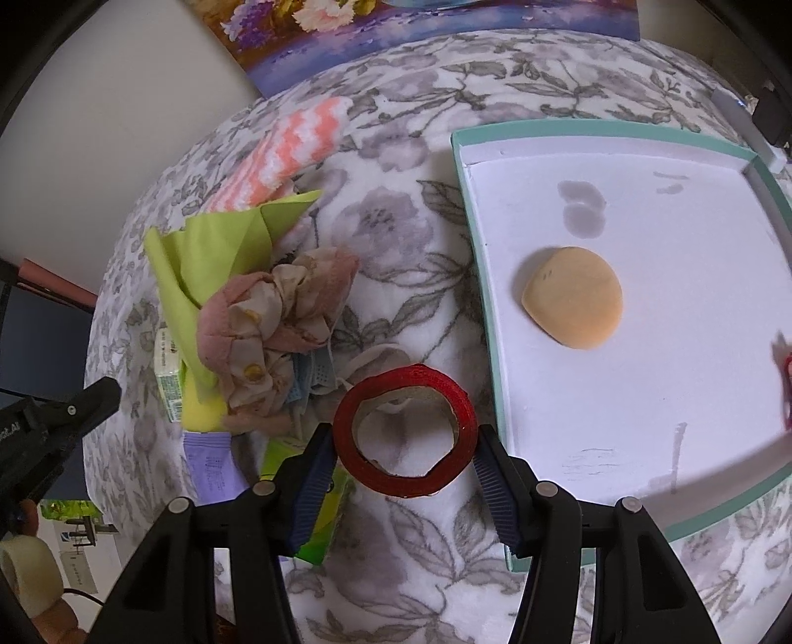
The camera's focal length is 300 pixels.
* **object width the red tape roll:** 0.055 metres
